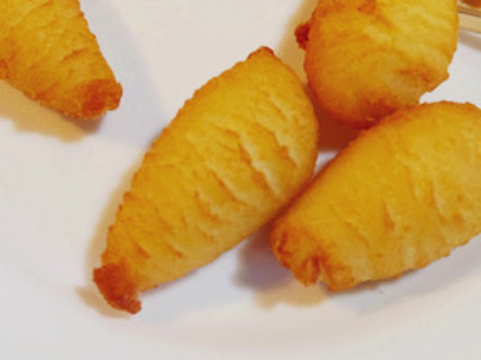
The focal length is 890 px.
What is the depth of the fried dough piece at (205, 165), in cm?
20.3
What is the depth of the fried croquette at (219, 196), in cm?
20.3
